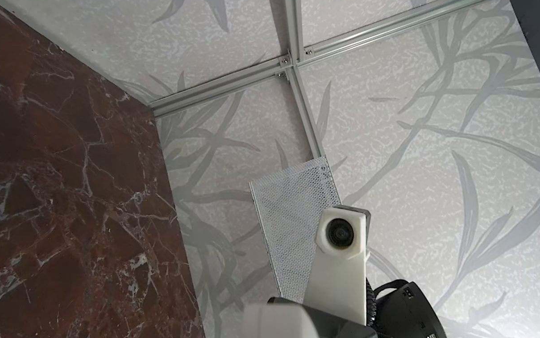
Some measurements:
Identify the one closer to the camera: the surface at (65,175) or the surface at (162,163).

The surface at (65,175).

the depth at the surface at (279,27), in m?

0.676 meters.

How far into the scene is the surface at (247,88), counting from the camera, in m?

0.804 meters.

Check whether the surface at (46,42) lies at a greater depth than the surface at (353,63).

No.

